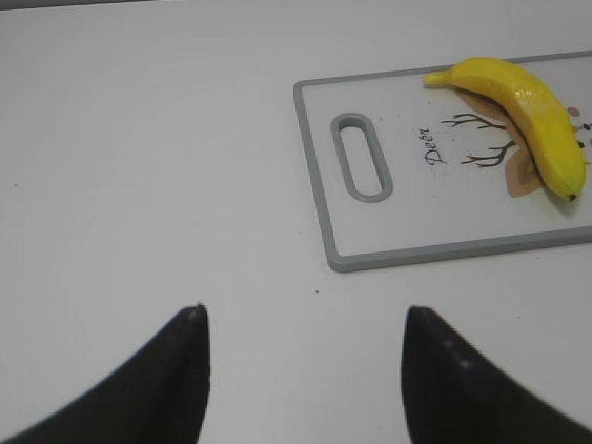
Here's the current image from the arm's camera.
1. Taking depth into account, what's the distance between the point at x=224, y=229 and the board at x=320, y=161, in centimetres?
10.7 cm
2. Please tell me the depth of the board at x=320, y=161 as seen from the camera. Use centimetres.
45.8 cm
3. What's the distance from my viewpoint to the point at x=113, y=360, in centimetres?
35.8 cm
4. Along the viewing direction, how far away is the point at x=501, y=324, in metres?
0.365 m
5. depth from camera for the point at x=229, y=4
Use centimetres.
63.2 cm
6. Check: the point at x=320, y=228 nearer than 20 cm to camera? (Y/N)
N
